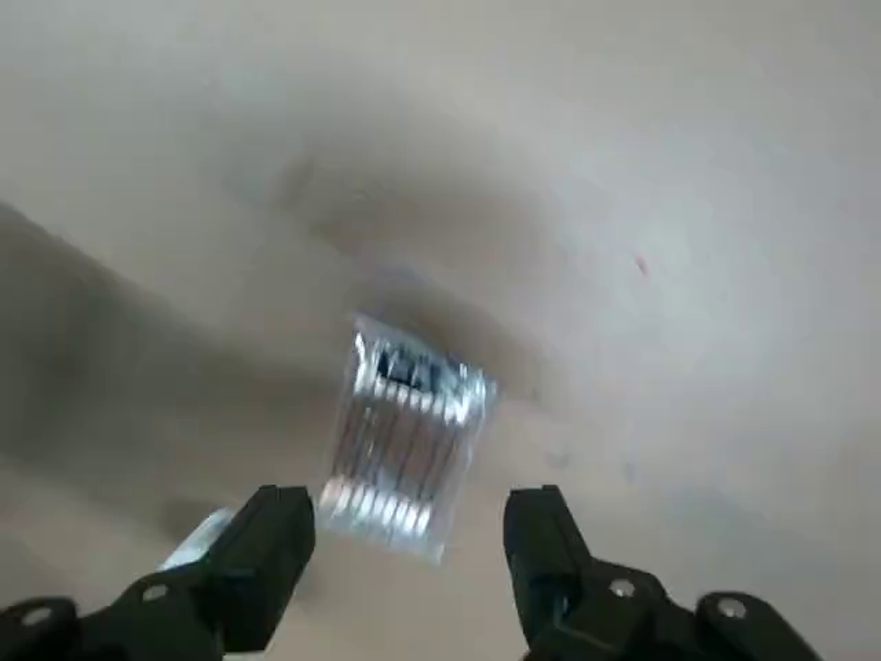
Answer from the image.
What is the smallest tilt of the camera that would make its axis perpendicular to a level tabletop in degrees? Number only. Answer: 14
